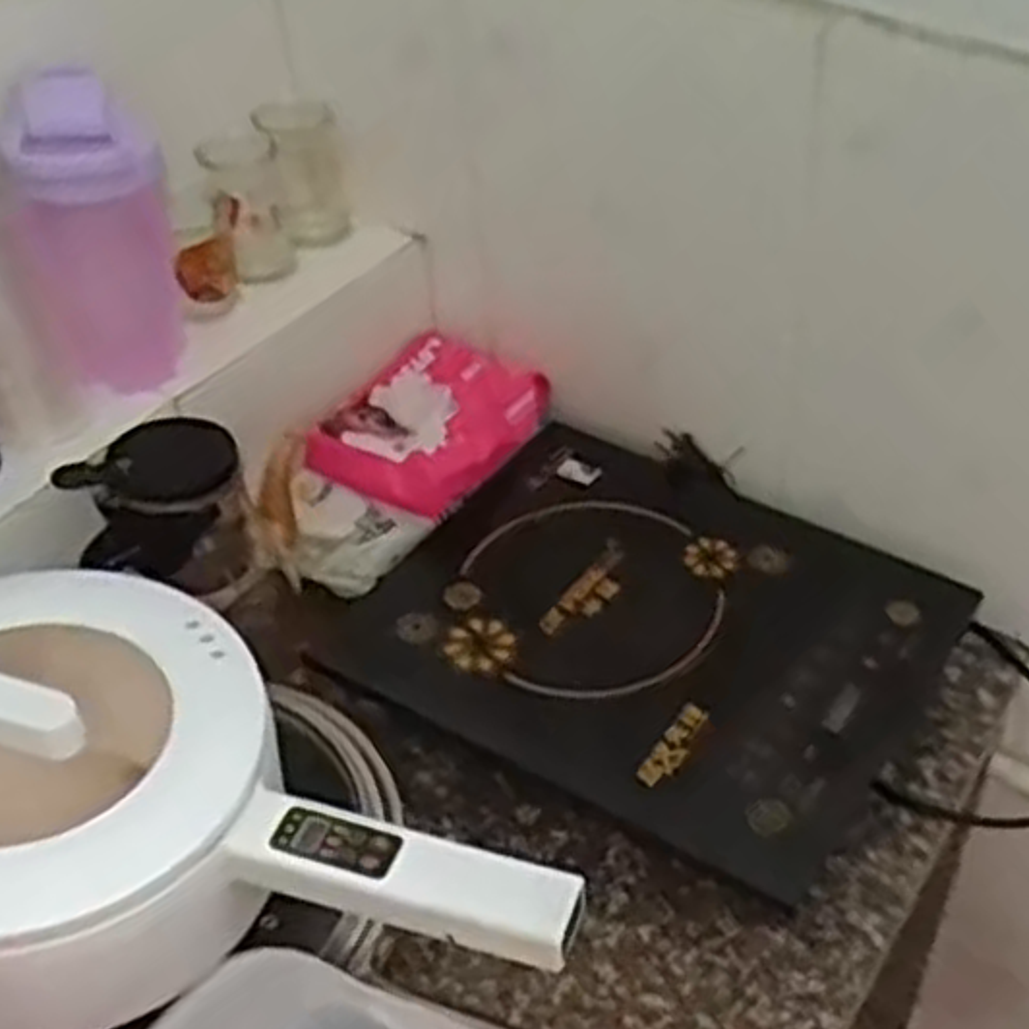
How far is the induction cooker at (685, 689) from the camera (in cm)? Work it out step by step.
Opposite edges: (442, 523), (895, 754)
Real size ~ 34.6 cm
Size in the image = sqrt((895 - 442)**2 + (754 - 523)**2) = 508 px
Focal length ~ 1300 px
Depth = focal length * real size / size in the image = 1300 * 34.6 / 508 = 88.5 cm
